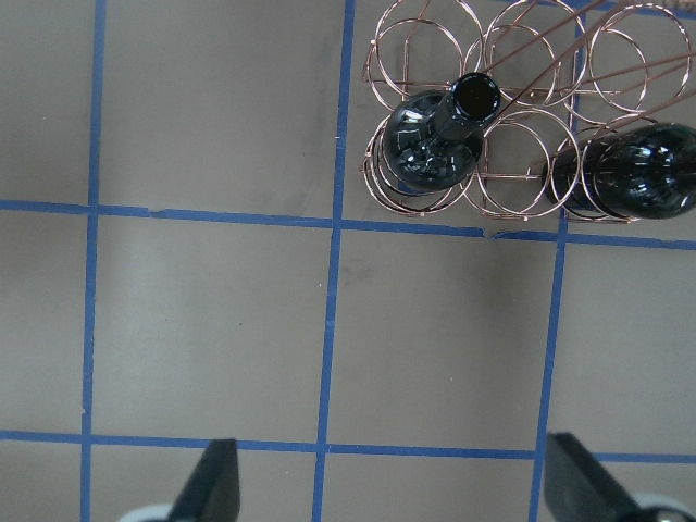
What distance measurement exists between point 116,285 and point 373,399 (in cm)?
29.0

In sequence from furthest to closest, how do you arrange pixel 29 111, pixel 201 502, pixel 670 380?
pixel 670 380, pixel 29 111, pixel 201 502

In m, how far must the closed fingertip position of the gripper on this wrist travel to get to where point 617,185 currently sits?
0.31

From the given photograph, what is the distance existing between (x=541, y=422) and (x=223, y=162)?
43.6 centimetres

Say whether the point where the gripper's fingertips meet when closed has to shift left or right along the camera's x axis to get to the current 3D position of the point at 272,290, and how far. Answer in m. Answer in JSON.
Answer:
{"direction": "left", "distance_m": 0.096}

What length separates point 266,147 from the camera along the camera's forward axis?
1.662 feet

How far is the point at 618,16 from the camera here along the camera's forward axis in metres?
0.51

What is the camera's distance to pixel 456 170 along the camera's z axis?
13.85 inches

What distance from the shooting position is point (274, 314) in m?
0.52

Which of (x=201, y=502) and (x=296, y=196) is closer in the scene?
(x=201, y=502)

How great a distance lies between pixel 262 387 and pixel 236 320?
0.251 feet

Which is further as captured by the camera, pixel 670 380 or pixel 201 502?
pixel 670 380

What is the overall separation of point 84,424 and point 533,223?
20.24 inches

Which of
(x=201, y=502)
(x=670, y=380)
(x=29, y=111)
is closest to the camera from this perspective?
(x=201, y=502)

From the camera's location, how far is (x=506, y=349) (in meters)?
0.54

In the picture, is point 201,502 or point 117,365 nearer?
point 201,502

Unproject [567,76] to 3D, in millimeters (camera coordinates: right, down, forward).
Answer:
(218, -186, 515)

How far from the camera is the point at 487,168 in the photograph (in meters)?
0.52

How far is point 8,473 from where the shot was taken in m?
0.52

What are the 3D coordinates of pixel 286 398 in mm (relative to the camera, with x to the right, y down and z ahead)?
(-72, 149, 530)

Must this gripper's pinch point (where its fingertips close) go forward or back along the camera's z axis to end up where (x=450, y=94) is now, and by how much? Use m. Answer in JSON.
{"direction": "forward", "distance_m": 0.107}

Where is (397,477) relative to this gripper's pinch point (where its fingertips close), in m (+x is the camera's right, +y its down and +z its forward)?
(0.036, 0.179, 0.385)

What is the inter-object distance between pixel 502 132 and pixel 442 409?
0.982 feet

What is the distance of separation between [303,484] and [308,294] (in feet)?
0.68

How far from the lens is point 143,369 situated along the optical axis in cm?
51.9

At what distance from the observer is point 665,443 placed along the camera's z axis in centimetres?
55.6

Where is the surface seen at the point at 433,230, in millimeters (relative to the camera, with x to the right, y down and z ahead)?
(82, -29, 523)
